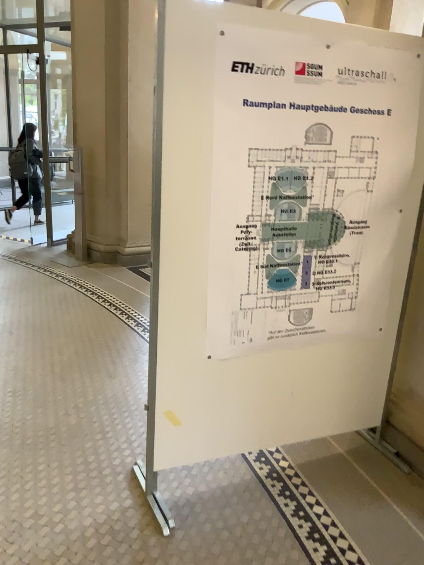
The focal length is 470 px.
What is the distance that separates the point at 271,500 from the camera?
2.06 meters

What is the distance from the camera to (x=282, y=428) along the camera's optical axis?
7.25 ft

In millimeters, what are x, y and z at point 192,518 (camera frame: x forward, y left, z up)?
(1935, 86, -981)

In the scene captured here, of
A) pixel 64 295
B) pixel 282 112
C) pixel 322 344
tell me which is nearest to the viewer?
pixel 282 112

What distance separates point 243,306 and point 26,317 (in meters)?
2.61

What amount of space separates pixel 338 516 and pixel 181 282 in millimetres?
1204

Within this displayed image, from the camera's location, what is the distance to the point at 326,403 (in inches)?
89.2

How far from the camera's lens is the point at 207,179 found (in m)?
1.72

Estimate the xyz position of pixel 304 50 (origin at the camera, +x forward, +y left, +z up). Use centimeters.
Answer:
(171, -33, 84)

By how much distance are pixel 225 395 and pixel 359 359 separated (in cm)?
70

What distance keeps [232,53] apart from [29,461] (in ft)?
6.47

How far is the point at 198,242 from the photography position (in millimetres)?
1785

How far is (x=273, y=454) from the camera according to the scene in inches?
92.4

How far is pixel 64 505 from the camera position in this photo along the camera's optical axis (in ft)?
6.44

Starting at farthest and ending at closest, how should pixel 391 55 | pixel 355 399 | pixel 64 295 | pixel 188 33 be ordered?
pixel 64 295, pixel 355 399, pixel 391 55, pixel 188 33

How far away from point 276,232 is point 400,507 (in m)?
1.34

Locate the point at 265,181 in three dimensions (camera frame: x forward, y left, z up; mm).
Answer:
(1800, -200, 383)

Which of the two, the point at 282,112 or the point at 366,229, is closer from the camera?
the point at 282,112

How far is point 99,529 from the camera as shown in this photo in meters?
1.85

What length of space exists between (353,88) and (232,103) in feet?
1.69

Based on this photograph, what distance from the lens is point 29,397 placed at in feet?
8.98

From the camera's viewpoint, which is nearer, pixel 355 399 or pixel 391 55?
pixel 391 55

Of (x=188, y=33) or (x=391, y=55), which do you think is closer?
(x=188, y=33)
